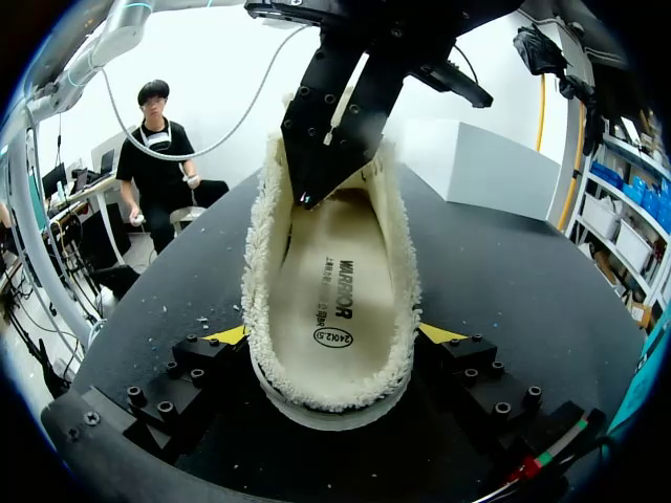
Prompt: Which of the spot at 481,247 and the spot at 406,174 is at the greater distance from the camera?
Response: The spot at 406,174.

Prompt: Which of the spot at 206,115 and the spot at 328,162 is at the greater distance from the camera?
Response: The spot at 206,115.

Prompt: Which of the spot at 239,137 and the spot at 470,242 is at the greater distance from the camera?
Response: The spot at 239,137.

Prompt: I need to know if the spot at 504,181 is closer than 80 centimetres to the camera. True or false?
Response: True.

Prompt: In three-dimensional space, how far apart are the spot at 328,162 and the spot at 406,174?
Response: Roughly 45.0 centimetres.

Prompt: how far is it the spot at 481,247 to the spot at 470,242
Response: Roughly 1.6 centimetres.

